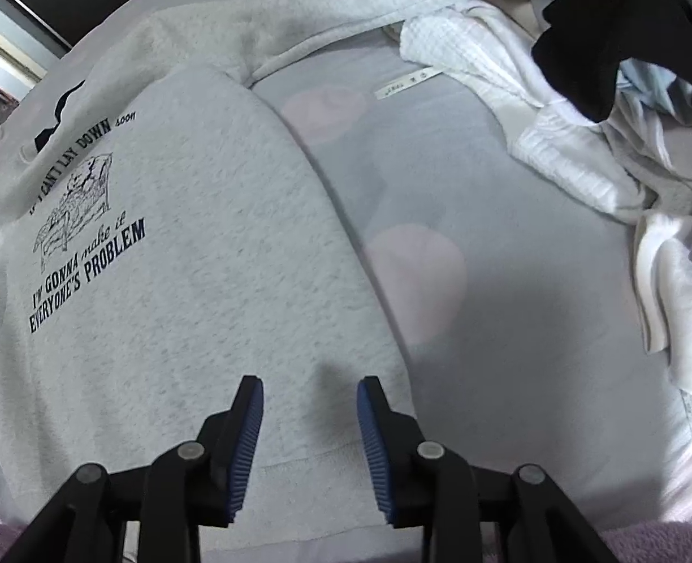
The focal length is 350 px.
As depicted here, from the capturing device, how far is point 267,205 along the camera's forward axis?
0.226 meters

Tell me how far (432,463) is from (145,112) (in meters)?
0.407

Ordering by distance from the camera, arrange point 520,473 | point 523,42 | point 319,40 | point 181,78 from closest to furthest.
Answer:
point 520,473, point 523,42, point 319,40, point 181,78

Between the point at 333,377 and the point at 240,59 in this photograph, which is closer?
the point at 333,377

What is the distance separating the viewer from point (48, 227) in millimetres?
306

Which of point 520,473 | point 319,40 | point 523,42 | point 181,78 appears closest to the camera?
point 520,473

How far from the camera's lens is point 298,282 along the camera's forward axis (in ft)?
0.687

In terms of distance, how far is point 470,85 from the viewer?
22.7 centimetres

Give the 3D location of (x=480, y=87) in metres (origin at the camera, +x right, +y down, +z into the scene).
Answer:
(0.107, -0.148, 0.223)

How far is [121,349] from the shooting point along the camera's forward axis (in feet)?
0.754

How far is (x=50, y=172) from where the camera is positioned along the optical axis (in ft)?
1.000

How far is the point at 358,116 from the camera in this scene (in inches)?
9.52

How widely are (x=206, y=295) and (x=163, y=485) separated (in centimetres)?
17.9

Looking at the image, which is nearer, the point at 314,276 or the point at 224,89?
the point at 314,276

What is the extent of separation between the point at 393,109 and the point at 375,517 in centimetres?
27.4

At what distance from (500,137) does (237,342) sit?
0.747 feet

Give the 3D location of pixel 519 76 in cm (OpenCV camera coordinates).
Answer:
(12.8, -14.5, 19.4)

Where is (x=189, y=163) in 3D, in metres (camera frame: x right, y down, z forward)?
(-0.132, -0.102, 0.263)

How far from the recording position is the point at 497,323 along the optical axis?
0.184m

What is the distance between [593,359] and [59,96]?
0.858 meters

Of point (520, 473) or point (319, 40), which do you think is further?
point (319, 40)

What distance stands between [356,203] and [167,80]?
27.9 cm

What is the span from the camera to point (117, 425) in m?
0.213
